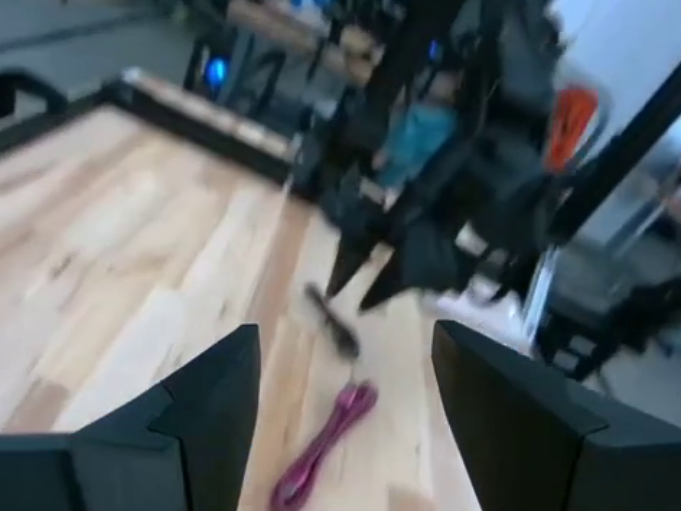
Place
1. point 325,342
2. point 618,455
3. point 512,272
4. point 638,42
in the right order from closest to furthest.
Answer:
point 618,455 < point 325,342 < point 512,272 < point 638,42

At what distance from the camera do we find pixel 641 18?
3.618 metres

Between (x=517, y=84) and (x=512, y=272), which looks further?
(x=512, y=272)

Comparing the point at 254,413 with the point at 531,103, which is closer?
the point at 254,413

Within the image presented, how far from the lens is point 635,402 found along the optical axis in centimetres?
263.9

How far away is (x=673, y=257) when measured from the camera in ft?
13.157

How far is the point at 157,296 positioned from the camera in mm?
447

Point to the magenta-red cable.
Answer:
[323,443]

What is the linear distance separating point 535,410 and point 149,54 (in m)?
3.742

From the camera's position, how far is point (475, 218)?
1.262 feet

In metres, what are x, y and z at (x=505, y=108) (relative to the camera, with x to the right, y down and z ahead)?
(0.138, -0.123, 0.406)

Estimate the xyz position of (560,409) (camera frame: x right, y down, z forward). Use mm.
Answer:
(30, 21, 67)

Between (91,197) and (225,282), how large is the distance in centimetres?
18.6

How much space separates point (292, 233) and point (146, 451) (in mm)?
618

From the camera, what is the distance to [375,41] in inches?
82.76

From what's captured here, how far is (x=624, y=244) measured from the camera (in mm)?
4056

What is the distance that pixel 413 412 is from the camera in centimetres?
49.2

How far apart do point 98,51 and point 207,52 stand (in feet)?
2.910
